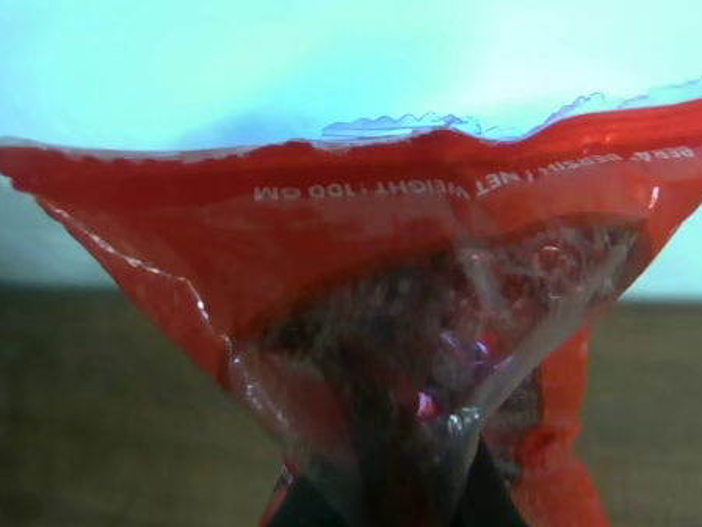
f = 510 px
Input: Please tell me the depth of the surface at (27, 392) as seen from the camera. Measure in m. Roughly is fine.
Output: around 0.39m
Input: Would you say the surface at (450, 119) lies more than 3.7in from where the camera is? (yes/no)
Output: yes
